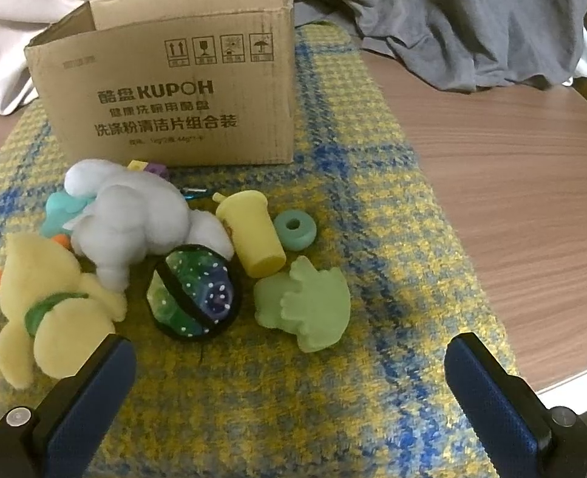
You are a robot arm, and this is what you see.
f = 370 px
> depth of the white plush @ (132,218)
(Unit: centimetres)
Approx. 23.6 centimetres
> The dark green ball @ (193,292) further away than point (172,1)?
No
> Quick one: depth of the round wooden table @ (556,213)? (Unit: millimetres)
Approx. 316 millimetres
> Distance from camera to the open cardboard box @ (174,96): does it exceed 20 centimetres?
Yes
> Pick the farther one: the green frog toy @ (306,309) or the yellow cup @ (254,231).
The yellow cup
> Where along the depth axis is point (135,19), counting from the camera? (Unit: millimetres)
Approx. 342 millimetres
